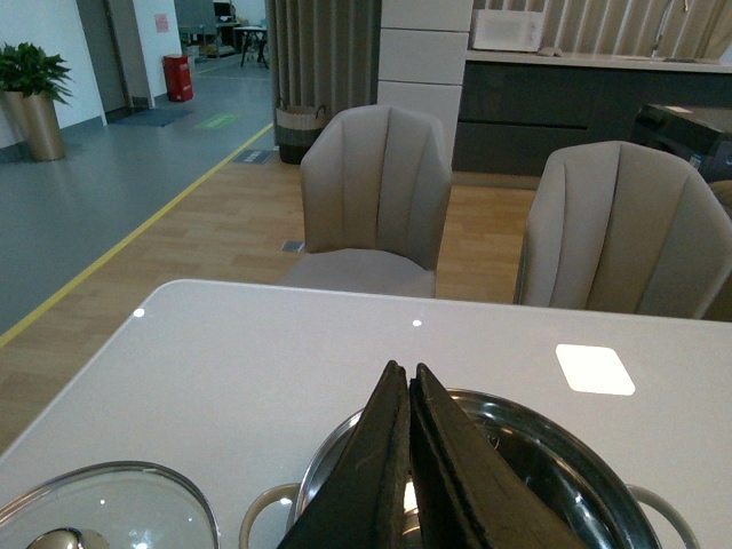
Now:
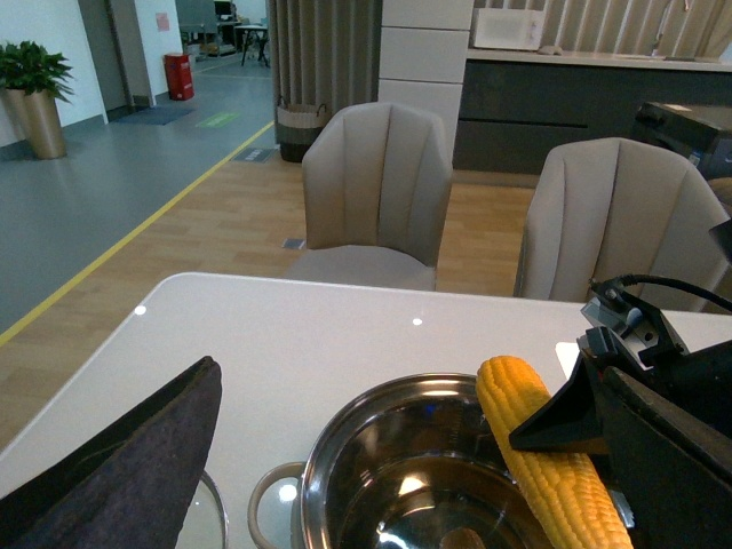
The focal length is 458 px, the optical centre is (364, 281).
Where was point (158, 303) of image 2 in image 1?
[153, 312]
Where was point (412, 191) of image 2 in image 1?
[411, 194]
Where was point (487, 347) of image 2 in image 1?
[488, 355]
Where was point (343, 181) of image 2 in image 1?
[342, 184]
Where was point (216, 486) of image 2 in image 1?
[208, 503]
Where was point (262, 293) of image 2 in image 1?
[259, 300]
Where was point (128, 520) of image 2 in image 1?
on the gripper
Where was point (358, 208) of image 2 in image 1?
[357, 212]
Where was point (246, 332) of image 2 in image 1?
[242, 341]
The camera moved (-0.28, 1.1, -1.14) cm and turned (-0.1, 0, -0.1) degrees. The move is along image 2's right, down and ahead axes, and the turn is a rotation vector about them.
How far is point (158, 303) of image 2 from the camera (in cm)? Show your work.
Same point in image 1: (153, 312)
Lens distortion: small
Without the rotation = (153, 312) rotated by (0.1, 0, 0.1) degrees = (153, 311)
Shift in y = 311 - 303 = 8 px, too small to triangulate
Estimated depth: about 75.0 cm
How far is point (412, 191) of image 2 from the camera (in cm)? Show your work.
Same point in image 1: (411, 194)
Lens distortion: small
Without the rotation = (411, 194) rotated by (0.1, 0, 0.1) degrees = (411, 193)
Shift in y = 193 - 191 = 2 px, too small to triangulate
Estimated depth: about 145.2 cm
